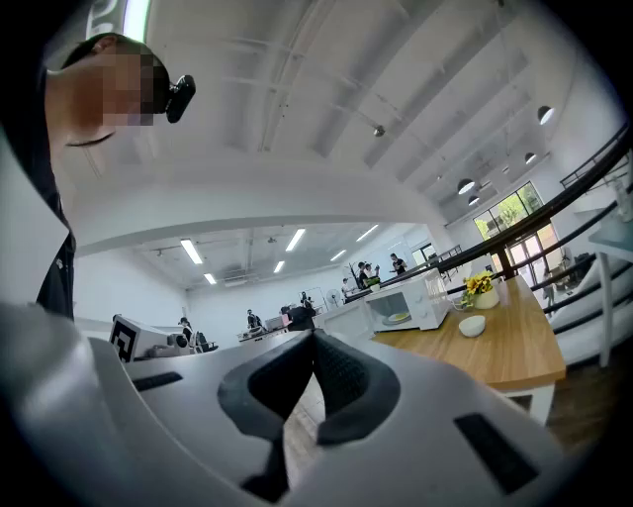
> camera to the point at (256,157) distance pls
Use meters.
1.91
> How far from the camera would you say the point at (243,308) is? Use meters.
5.14
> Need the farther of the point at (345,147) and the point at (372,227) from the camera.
point at (372,227)
